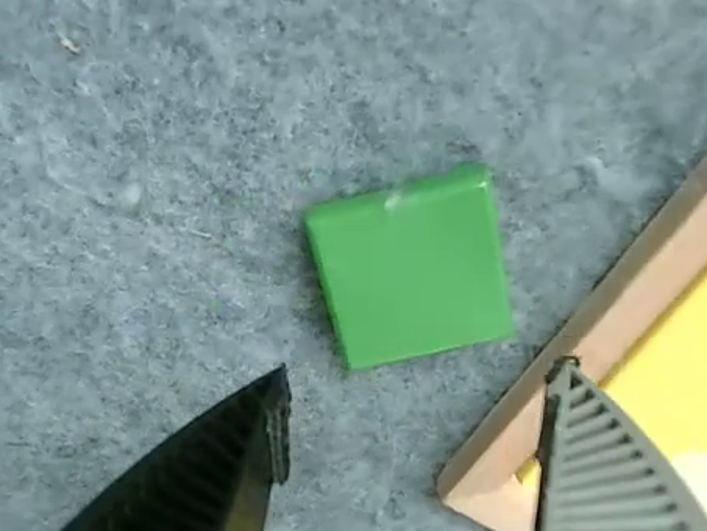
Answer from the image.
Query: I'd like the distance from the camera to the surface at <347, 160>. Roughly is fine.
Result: 14 centimeters
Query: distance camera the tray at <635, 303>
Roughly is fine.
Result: 15 centimeters
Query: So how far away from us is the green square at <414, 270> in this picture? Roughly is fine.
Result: 14 centimeters
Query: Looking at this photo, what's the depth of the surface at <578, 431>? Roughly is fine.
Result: 10 centimeters
